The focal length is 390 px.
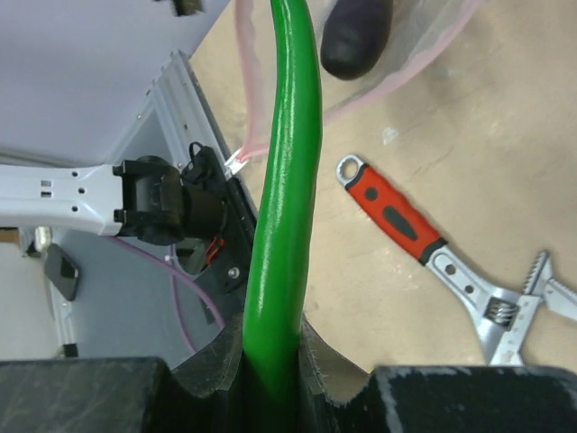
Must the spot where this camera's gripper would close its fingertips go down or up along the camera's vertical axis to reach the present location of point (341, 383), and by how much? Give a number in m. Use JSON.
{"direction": "up", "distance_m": 0.021}

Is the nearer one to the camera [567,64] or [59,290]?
[567,64]

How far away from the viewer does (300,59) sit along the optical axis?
114 mm

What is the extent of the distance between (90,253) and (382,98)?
2.047 feet

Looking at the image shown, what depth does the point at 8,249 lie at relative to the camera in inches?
92.47

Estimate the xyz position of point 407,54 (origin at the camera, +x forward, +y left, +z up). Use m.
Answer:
(0.375, -0.113, 0.154)

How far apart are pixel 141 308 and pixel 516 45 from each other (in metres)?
0.58

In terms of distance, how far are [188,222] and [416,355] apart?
0.28 meters

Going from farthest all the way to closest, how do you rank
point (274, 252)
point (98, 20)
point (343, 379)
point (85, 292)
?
1. point (85, 292)
2. point (98, 20)
3. point (274, 252)
4. point (343, 379)

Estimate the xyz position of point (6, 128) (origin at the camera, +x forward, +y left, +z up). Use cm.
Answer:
(60.3, 44.7, 13.9)

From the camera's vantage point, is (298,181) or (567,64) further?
(567,64)

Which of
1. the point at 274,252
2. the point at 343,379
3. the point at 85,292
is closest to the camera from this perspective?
the point at 343,379

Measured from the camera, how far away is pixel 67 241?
824 millimetres

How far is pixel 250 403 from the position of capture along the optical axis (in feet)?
0.28

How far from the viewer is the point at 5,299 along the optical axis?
2.24 metres

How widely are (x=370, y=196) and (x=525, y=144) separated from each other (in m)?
0.13

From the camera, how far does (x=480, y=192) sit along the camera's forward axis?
1.057 feet

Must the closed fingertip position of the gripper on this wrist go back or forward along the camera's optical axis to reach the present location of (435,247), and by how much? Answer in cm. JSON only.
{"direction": "forward", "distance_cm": 18.2}

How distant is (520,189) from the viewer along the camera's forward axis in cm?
30.4

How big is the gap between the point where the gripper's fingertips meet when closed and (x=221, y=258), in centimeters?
36.1

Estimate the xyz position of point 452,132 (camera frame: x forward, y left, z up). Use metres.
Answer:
(0.341, -0.141, 0.073)

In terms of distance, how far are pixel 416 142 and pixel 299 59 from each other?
0.895 ft

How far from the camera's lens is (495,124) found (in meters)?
0.32

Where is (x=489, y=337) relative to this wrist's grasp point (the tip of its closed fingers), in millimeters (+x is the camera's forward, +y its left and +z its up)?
(151, -158, -54)

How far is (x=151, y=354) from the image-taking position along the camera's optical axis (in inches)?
22.85

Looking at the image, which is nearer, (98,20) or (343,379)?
(343,379)

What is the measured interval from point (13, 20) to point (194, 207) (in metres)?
0.34
